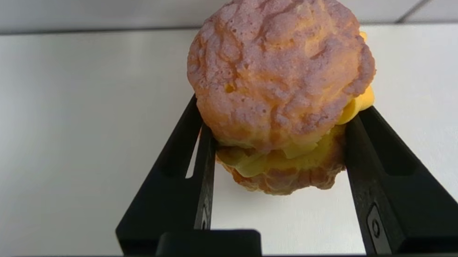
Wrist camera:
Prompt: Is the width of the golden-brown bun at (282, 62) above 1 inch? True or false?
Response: True.

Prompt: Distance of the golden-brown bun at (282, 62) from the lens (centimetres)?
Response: The depth is 9.2 centimetres.

